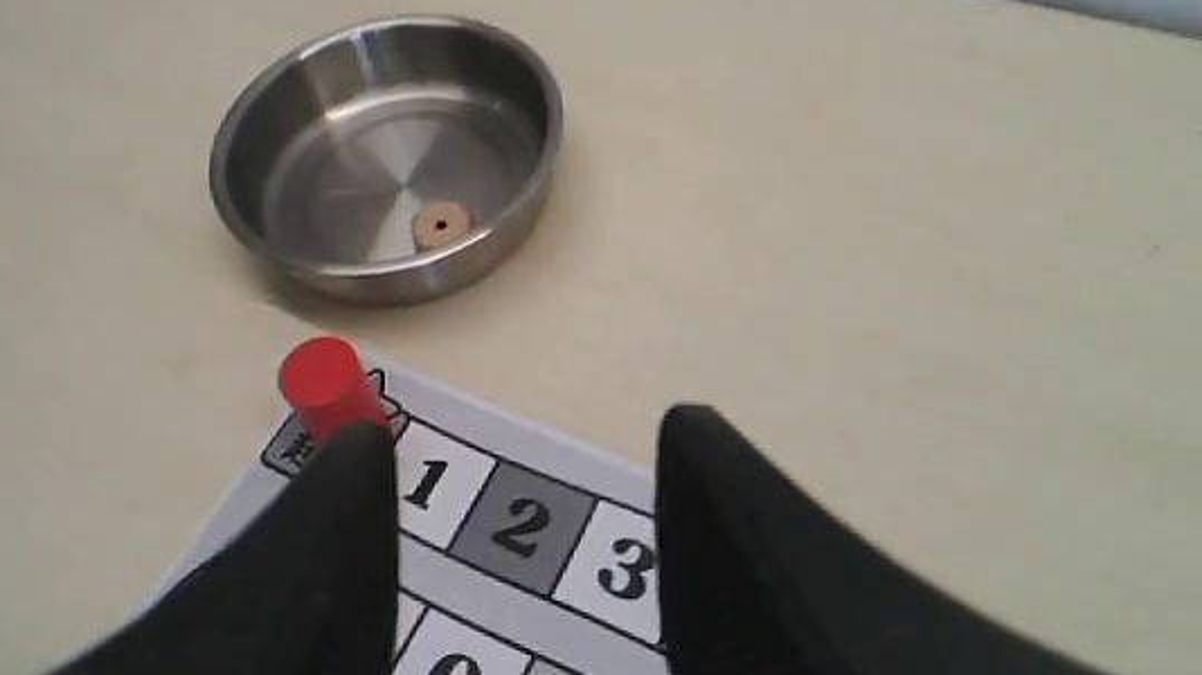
Grasp planning: width of the bowl? A rough figure will do. 170 mm
